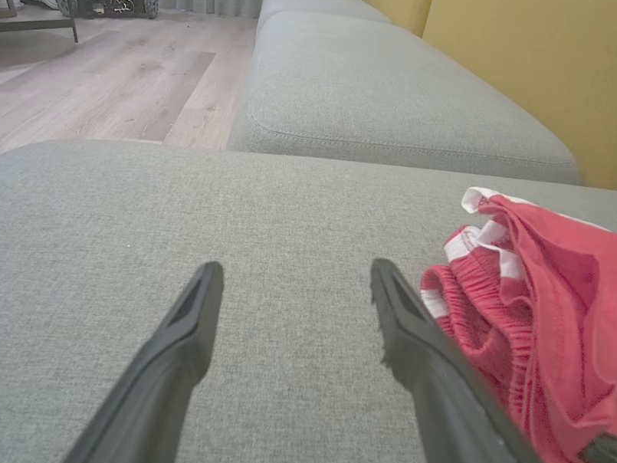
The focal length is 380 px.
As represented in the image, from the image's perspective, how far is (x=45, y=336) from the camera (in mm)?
178

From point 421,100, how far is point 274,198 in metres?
0.426

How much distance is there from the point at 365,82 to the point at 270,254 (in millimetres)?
507

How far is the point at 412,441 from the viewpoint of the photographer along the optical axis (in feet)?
0.525

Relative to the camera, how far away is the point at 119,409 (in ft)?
0.200

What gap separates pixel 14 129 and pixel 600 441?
1.472m

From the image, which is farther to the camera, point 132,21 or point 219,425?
point 132,21

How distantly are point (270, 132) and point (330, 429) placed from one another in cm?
44.4

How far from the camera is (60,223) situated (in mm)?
251

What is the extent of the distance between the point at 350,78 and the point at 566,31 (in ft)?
1.413

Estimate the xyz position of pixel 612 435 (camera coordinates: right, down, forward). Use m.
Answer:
(0.107, 0.072, 0.130)

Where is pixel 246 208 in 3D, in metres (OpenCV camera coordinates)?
(-0.048, -0.017, 0.286)

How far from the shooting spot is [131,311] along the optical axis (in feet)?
0.642

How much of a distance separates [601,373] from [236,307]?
0.539ft

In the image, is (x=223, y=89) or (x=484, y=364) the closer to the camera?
(x=484, y=364)

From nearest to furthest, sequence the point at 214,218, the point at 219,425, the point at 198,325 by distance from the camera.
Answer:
the point at 198,325 → the point at 219,425 → the point at 214,218

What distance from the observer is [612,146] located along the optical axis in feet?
1.966

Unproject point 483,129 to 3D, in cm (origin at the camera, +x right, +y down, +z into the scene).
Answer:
(26.9, -15.8, 58.8)

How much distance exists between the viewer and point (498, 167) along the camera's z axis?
0.565 metres

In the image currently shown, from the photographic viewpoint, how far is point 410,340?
7.9 centimetres

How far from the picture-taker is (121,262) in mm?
225

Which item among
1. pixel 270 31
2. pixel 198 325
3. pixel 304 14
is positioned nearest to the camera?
pixel 198 325

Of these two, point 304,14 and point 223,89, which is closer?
point 304,14
